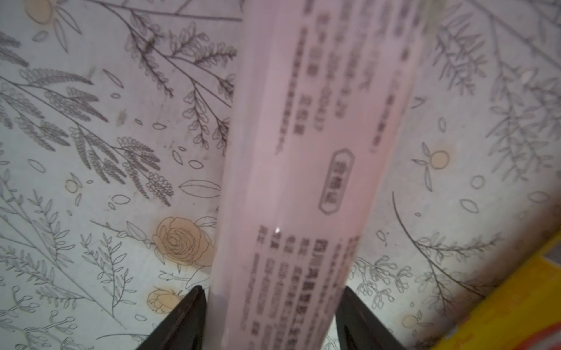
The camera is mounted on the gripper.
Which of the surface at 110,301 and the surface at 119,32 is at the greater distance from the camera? the surface at 110,301
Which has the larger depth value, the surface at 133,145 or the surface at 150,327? the surface at 150,327
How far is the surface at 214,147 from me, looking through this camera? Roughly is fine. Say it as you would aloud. eighty-six millimetres
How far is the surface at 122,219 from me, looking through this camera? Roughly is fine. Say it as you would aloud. ninety-six millimetres
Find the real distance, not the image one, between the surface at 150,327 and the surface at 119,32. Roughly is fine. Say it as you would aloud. one hundred forty-one millimetres
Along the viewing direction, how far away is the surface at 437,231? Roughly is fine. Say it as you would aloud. ninety-six millimetres
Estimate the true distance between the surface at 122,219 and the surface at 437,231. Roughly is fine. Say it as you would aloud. one hundred fifty-five millimetres
